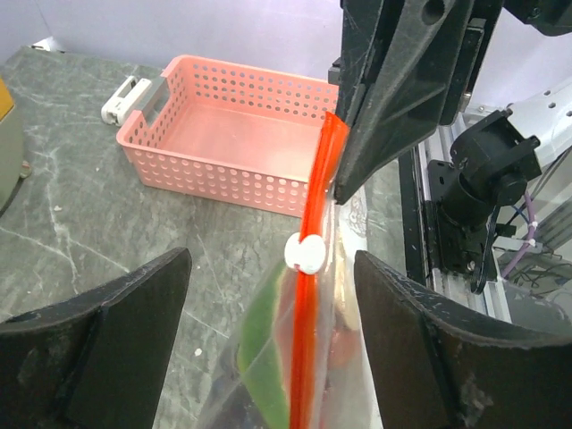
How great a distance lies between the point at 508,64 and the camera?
604mm

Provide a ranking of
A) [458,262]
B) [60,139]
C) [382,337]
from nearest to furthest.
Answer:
[382,337]
[458,262]
[60,139]

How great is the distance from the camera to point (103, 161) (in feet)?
1.64

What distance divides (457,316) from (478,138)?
1.220ft

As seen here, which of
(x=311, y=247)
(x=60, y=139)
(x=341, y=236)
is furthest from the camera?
(x=60, y=139)

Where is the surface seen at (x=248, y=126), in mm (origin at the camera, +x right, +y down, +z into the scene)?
(-58, -146, 564)

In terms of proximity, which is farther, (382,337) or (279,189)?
(279,189)

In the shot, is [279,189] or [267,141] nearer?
[279,189]

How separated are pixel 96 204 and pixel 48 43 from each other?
0.46 metres

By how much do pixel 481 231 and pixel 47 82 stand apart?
2.387ft

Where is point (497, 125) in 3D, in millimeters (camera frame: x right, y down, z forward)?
(235, -101, 383)

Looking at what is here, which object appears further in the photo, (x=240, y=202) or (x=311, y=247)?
(x=240, y=202)

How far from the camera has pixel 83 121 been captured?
0.54m

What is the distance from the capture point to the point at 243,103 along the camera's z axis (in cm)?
56.9

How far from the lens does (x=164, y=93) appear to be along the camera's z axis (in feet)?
1.62

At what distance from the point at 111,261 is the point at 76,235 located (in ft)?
0.20

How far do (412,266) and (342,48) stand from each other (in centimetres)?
35.8

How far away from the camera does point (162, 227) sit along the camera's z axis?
0.44m

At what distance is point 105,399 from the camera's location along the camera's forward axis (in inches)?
3.27

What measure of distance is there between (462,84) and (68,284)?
417mm

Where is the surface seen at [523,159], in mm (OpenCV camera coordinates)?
(246, -59, 357)

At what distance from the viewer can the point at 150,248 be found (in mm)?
421

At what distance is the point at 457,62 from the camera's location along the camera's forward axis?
0.16m
